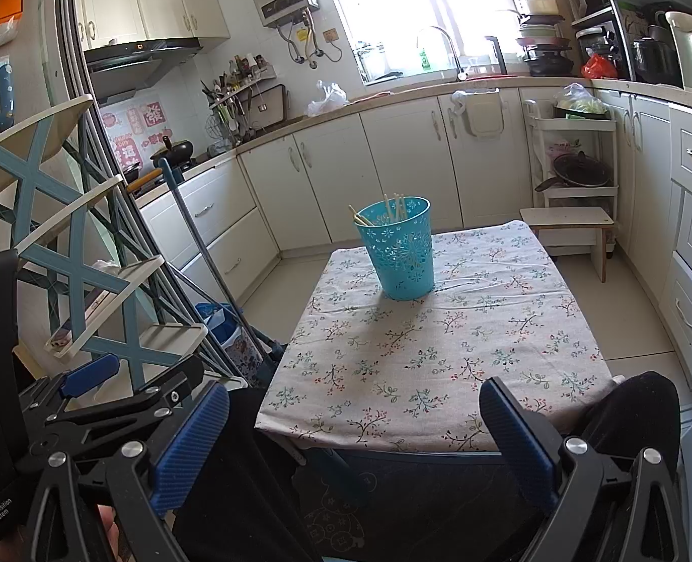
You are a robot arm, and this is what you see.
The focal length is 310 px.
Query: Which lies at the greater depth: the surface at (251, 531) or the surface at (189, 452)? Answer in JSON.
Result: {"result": "surface at (251, 531)"}
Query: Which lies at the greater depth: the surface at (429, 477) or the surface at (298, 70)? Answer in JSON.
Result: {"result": "surface at (298, 70)"}
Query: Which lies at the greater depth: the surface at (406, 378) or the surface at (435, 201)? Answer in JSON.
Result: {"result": "surface at (435, 201)"}
